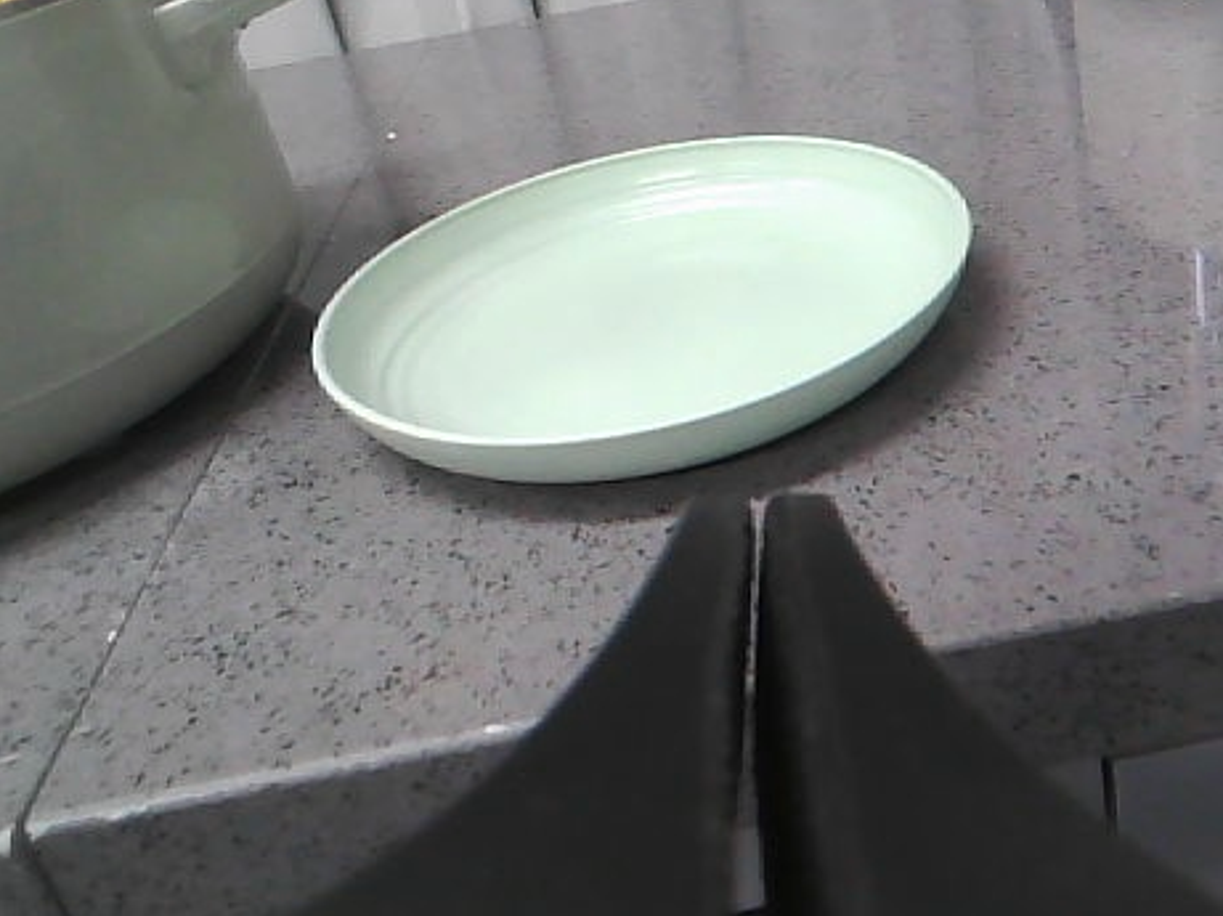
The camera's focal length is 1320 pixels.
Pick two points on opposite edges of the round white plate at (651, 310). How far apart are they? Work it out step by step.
Real size ≈ 18.6 cm
Opposite edges: (319, 380), (966, 244)
Size in the image = √((966 − 319)² + (380 − 244)²) = 661 px
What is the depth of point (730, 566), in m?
0.101
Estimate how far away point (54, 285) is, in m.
0.362
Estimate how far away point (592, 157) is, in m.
0.592
